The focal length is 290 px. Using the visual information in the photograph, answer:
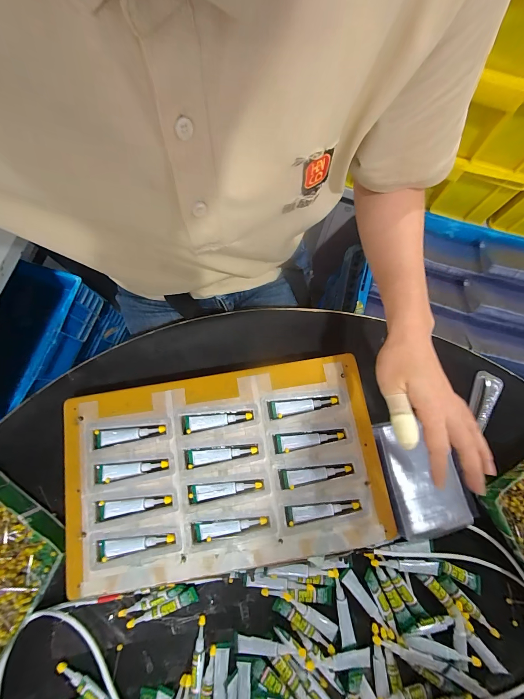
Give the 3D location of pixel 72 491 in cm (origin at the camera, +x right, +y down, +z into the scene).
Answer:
(-23.0, 17.2, 34.6)

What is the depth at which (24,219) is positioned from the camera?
0.776 feet

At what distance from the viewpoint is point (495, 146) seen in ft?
1.748

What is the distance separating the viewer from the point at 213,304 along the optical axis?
1.552 feet

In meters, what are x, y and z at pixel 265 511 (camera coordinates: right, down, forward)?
(0.004, 0.195, 0.344)

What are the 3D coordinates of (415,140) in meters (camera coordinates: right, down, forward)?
(0.131, -0.179, 0.244)

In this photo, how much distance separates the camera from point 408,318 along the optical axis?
0.279 metres

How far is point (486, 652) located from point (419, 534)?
146 mm

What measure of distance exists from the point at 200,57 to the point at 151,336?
348mm

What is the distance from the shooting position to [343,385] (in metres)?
0.375

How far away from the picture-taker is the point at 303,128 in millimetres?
184

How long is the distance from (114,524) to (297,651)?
0.854 feet

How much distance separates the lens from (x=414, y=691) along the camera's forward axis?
12.83 inches

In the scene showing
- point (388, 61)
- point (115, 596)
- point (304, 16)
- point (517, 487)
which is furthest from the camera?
point (517, 487)

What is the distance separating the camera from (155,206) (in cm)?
21.1

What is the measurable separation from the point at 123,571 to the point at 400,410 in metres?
0.354

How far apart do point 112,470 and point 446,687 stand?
0.466 m

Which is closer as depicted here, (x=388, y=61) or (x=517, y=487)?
(x=388, y=61)

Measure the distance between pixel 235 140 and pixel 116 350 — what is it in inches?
13.67

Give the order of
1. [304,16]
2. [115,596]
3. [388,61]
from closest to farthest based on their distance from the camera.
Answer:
[304,16]
[388,61]
[115,596]

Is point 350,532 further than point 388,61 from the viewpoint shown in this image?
Yes

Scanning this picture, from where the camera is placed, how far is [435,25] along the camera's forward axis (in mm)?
161

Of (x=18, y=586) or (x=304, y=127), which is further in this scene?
(x=18, y=586)
